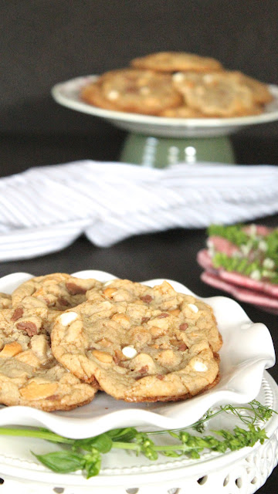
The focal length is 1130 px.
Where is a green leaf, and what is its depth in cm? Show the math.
Position in the image: (62, 461)
Edge pixels: (32, 453), (84, 463)
Size in the image = sqrt((84 - 32)^2 + (463 - 453)^2) = 53 px
True size ≈ 2.7 cm
Depth = focal length * true size / size in the image = 1130 * 2.7 / 53 = 57.6 cm
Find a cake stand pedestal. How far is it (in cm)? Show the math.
Position in the image: (175, 150)
Edge pixels: (123, 150), (232, 150)
Size in the image = 232 - 123 = 109 px
True size ≈ 10.5 cm
Depth = focal length * true size / size in the image = 1130 * 10.5 / 109 = 108.9 cm
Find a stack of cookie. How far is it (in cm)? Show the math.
Position in the image: (177, 89)
Edge pixels: (85, 86), (270, 93)
Size in the image = sqrt((270 - 85)^2 + (93 - 86)^2) = 185 px
True size ≈ 17.4 cm
Depth = focal length * true size / size in the image = 1130 * 17.4 / 185 = 106.3 cm
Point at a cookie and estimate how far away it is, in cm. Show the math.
Position in the image: (140, 342)
Edge pixels: (52, 331), (216, 353)
Size in the image = sqrt((216 - 52)^2 + (353 - 331)^2) = 165 px
True size ≈ 9.3 cm
Depth = focal length * true size / size in the image = 1130 * 9.3 / 165 = 63.7 cm
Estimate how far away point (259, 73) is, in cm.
132.7
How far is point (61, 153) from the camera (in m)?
1.255
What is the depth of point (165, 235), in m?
0.992
